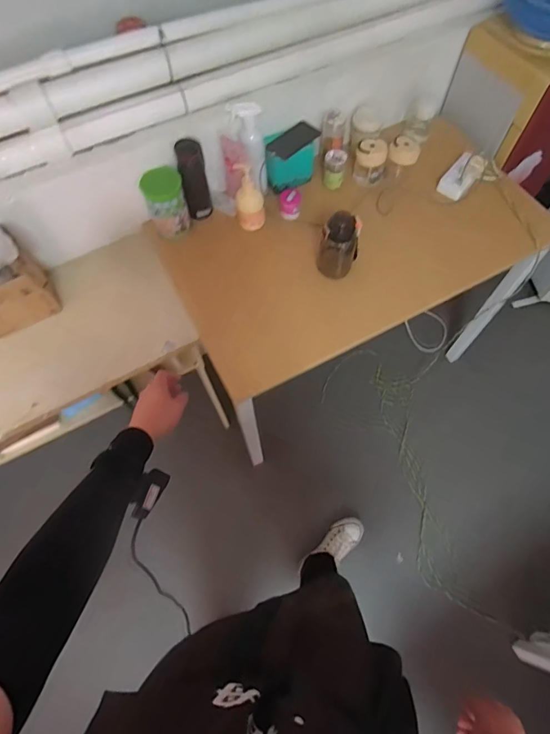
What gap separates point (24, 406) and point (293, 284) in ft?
2.289

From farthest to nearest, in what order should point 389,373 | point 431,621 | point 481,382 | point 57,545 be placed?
point 481,382 → point 389,373 → point 431,621 → point 57,545

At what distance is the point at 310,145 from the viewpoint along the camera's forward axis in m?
1.125

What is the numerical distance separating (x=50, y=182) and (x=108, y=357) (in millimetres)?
449

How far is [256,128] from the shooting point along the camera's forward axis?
103.8 centimetres

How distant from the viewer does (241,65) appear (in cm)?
103.2

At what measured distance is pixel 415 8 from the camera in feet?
3.751

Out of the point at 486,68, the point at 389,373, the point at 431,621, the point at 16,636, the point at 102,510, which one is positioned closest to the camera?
the point at 16,636

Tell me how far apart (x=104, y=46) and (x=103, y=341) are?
2.092 feet

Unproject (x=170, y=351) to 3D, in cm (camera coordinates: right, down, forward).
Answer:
(-25.2, -3.8, 99.4)

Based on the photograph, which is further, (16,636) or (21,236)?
(21,236)

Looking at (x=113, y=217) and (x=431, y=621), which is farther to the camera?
(x=431, y=621)

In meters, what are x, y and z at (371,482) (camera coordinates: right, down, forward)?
(0.360, 0.428, 1.532)

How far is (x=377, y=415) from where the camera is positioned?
1.611 metres

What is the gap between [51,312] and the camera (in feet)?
3.373

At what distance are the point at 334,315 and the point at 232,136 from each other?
1.710 ft

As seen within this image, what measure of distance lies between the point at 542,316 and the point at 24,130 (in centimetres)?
212.0

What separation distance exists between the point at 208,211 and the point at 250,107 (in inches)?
10.96

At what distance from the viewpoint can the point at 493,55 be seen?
45.06 inches

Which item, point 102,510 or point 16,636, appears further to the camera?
point 102,510

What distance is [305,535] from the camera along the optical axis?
154.3 centimetres

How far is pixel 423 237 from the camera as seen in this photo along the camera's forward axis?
111.1cm

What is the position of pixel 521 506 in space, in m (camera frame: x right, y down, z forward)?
(0.978, 0.552, 1.638)
